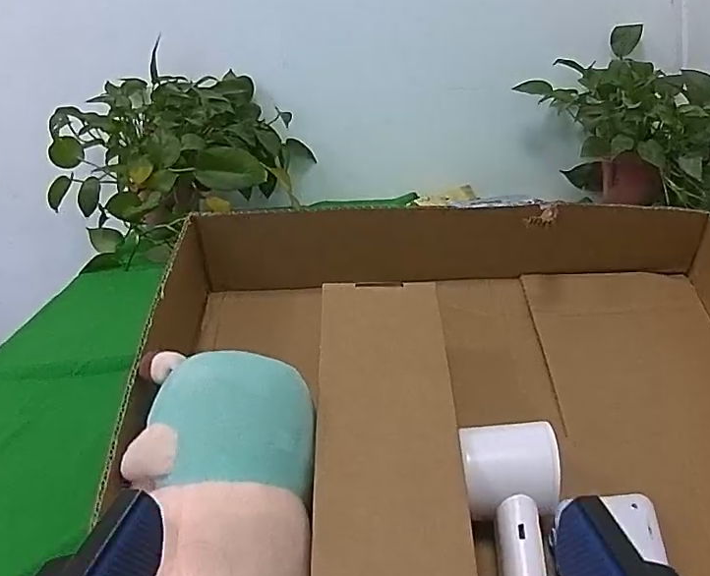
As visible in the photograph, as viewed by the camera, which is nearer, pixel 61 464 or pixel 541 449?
pixel 541 449

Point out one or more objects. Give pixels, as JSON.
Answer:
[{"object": "plush toy", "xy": [225, 498]}]

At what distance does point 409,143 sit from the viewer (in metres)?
1.500

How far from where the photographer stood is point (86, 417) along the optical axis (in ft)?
1.859

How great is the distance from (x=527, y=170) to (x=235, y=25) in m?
0.833

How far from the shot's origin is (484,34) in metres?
1.395

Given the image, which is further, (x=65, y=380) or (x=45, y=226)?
(x=45, y=226)

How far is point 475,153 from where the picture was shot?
149.8 centimetres

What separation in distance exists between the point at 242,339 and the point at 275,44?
1136 millimetres

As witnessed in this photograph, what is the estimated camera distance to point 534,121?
1459 mm

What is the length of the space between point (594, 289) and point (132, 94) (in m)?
1.216

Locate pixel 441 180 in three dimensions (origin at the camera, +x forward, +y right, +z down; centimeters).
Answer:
(152.5, 21.9, -27.6)

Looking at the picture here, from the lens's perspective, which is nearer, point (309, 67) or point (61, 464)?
point (61, 464)

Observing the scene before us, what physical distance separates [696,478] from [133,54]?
1.564m

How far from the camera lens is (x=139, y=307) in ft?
2.720

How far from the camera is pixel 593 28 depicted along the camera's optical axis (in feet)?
4.472

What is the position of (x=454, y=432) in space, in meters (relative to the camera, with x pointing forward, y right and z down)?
(0.362, 0.062, 0.089)

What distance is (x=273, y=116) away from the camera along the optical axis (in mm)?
1496
